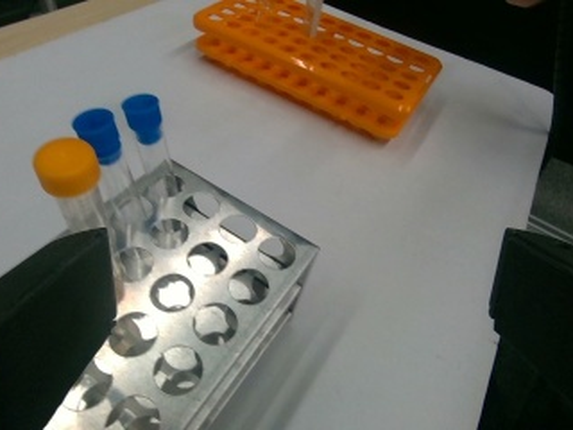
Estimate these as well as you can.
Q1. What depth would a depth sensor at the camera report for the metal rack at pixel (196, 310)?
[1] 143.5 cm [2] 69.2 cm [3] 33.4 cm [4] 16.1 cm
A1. 4

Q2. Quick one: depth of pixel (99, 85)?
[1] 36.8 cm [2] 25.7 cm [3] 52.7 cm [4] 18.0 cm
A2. 1

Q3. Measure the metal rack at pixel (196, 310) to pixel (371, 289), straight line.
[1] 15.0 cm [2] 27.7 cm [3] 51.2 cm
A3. 1

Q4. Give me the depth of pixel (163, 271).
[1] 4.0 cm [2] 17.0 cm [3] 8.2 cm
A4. 2

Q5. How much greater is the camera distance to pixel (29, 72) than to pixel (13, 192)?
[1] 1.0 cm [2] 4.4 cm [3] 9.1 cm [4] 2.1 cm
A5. 3

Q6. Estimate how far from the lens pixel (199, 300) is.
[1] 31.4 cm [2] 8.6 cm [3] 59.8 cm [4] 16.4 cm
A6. 4

